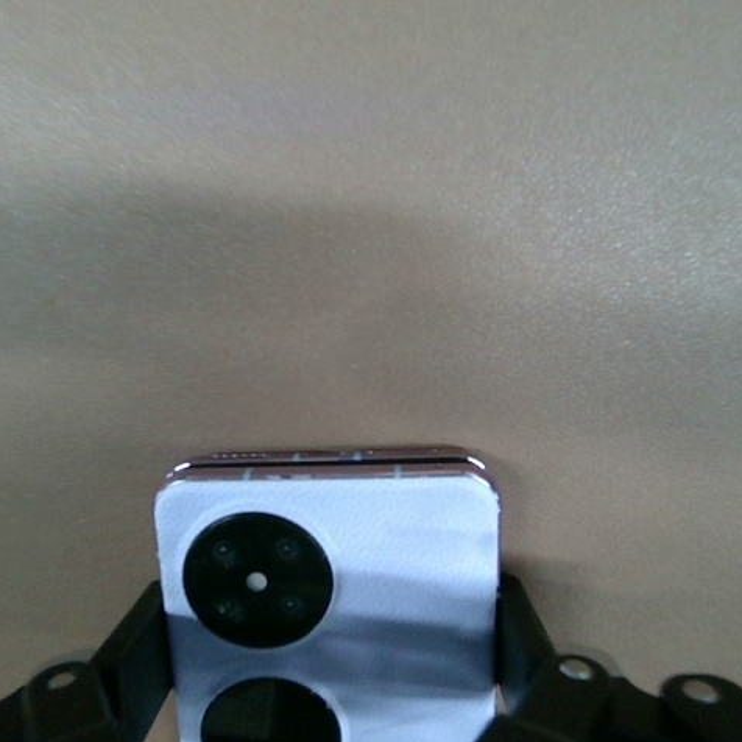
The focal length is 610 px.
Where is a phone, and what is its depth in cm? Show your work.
Position in the image: (329, 575)
Edges: (164, 597), (496, 597)
Size in the image = 496 - 164 = 332 px
True size: about 7.3 cm
Depth = focal length * true size / size in the image = 610 * 7.3 / 332 = 13.4 cm
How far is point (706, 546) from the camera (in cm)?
14.0
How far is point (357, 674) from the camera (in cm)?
13.5
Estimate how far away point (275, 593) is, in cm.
12.9
